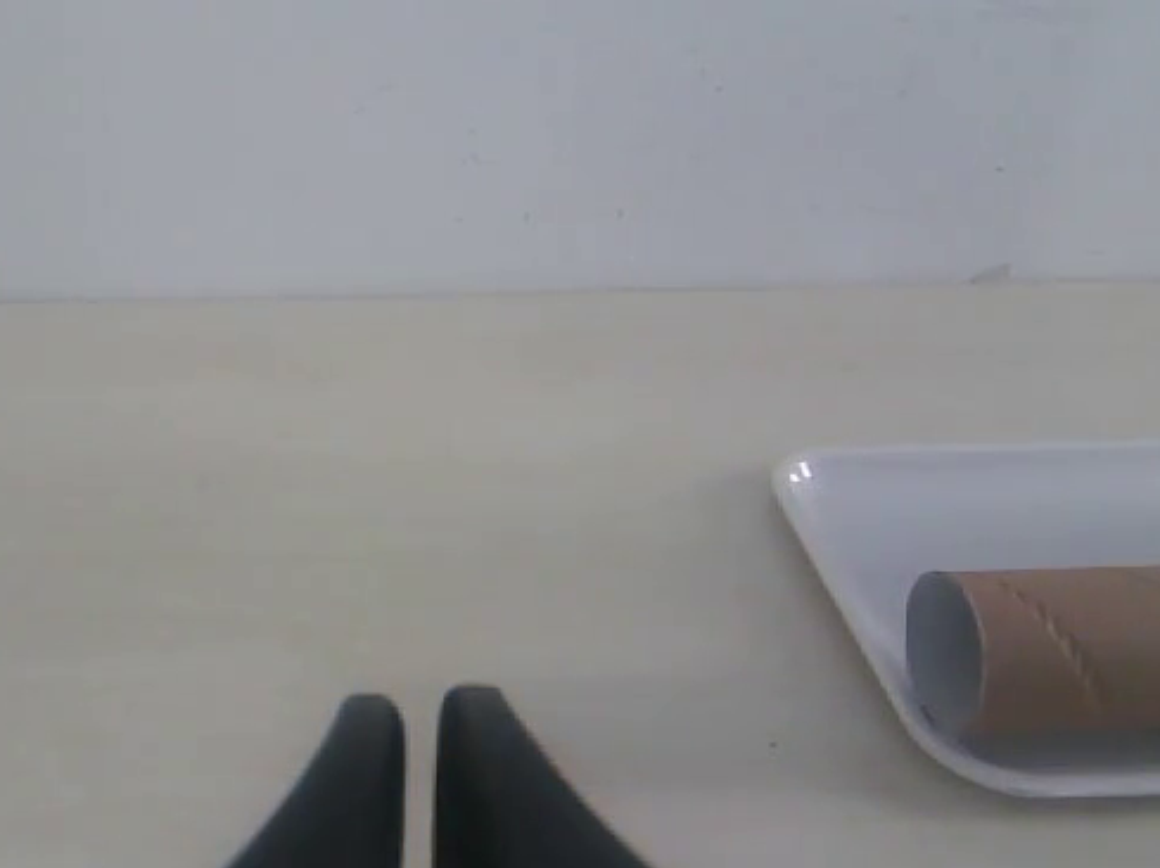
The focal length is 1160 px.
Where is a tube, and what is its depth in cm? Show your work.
Location: (1063, 646)
Endpoints: (1043, 571), (1048, 735)
Apparent size = sqrt((1048 - 1043)**2 + (735 - 571)**2) = 164 px
Real size ~ 4.9 cm
Distance from the camera = focal length * real size / apparent size = 1160 * 4.9 / 164 = 34.7 cm
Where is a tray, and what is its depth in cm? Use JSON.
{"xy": [995, 511], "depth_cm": 48.2}
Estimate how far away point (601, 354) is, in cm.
61.6
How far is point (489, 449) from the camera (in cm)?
53.3
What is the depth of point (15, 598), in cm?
44.1
